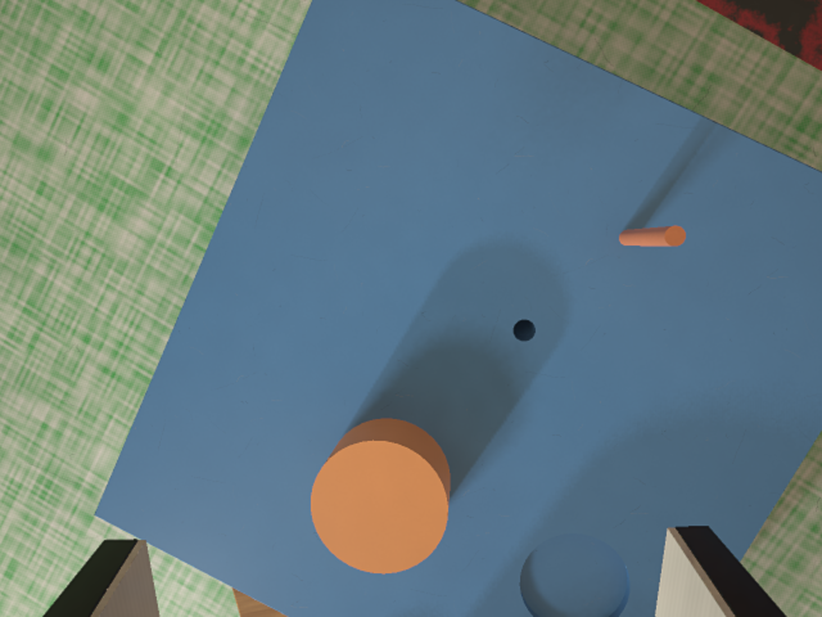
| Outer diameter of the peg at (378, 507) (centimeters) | 4 |
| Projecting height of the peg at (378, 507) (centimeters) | 2 |
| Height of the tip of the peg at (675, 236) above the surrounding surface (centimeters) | 4 |
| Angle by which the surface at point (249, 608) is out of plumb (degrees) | 90 |
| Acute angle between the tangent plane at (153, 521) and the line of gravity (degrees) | 90 |
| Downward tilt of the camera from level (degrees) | 81 |
